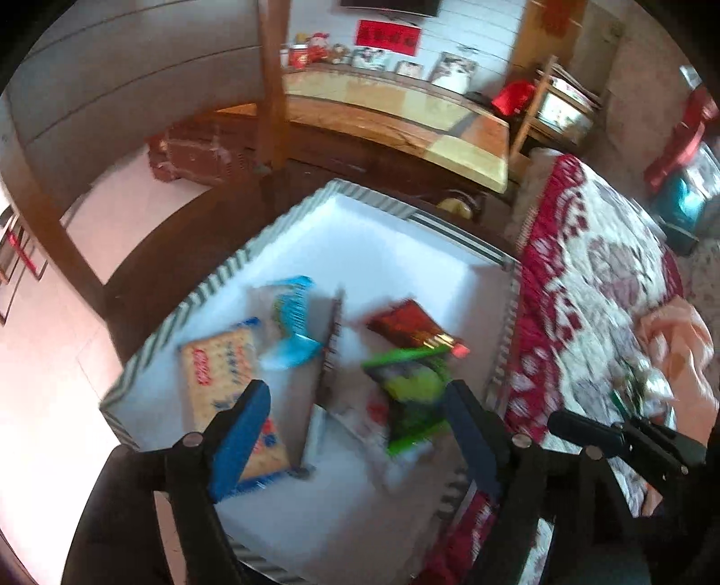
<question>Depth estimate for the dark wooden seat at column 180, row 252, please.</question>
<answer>about 25.5 centimetres</answer>
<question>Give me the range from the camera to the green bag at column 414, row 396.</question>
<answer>about 14.5 centimetres</answer>
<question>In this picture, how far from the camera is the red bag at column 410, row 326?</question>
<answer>about 20.3 centimetres</answer>
